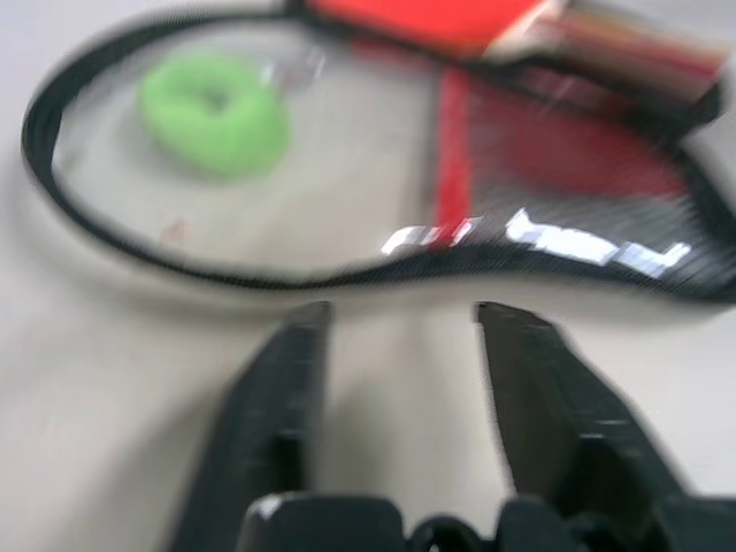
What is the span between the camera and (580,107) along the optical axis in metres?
0.207

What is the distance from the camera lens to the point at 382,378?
0.123 metres

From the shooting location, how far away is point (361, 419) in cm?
11.7

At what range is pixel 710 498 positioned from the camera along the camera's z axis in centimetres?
6.2

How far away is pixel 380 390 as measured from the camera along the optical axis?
122 mm

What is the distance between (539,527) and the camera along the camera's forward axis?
0.061 meters

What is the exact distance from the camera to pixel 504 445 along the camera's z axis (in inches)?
3.48

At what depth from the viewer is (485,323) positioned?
0.338 ft

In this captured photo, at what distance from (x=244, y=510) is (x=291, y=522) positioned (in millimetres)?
13

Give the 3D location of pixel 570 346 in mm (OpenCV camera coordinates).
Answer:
(35, 12, 79)

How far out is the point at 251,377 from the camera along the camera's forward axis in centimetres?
7.3

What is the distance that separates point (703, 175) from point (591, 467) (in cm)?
17.8

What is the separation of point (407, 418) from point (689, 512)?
2.61 inches

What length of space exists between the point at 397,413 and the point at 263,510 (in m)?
0.064

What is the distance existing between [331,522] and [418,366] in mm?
73

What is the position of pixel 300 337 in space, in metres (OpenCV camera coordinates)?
(-0.012, 0.011, 0.083)

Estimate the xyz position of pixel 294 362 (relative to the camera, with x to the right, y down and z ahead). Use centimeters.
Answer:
(-1.2, 1.4, 7.6)
